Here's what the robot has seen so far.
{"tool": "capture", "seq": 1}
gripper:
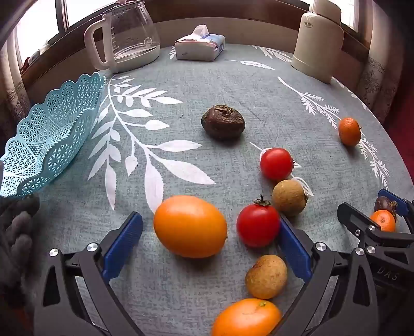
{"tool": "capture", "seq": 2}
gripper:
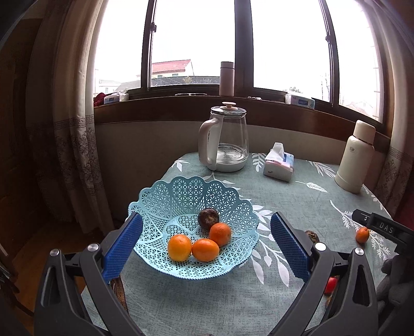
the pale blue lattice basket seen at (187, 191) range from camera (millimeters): 330
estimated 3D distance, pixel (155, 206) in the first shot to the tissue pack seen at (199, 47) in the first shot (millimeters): 328
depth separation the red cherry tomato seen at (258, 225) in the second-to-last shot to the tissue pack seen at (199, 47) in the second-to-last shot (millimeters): 178
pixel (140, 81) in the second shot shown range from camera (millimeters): 736
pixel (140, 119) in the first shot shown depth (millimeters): 176
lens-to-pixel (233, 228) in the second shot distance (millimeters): 275
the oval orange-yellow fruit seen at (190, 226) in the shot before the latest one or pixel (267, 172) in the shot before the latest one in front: oval orange-yellow fruit seen at (190, 226) in the shot before the latest one
